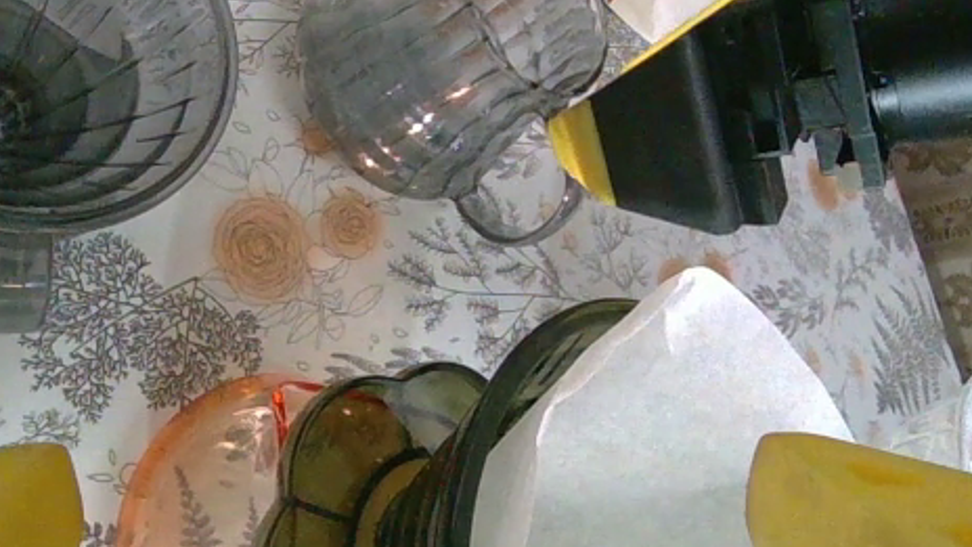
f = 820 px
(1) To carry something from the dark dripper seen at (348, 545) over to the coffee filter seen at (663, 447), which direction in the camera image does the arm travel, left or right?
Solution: Right
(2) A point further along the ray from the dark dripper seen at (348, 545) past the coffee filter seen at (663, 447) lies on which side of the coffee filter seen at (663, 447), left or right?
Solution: Right
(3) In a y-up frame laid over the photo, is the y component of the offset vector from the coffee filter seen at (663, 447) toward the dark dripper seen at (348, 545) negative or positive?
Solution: Negative
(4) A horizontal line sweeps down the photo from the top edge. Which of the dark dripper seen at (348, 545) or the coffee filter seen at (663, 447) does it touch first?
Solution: The coffee filter
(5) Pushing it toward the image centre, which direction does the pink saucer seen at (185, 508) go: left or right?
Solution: Right
